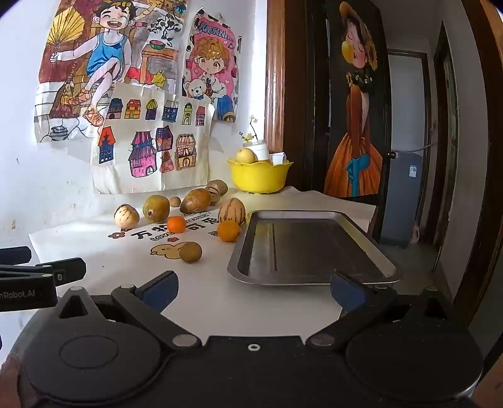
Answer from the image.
Look at the metal tray at 282,248. Is the yellow bowl at 261,177 farther from the camera than that, or closer? Farther
What should the robot do to move the yellow bowl at 261,177 to where the striped melon-like fruit at 233,210 is? Give the distances along the camera's left/right, up/down and forward/back. Left by 58 mm; down by 102 mm; back by 266 mm
From where the camera sits, is the orange at 228,230 closer or farther than the yellow bowl at 261,177? Closer
Considering the gripper fingers open to 10 mm, is the orange at 228,230 too wide to fit between them? True or false? True
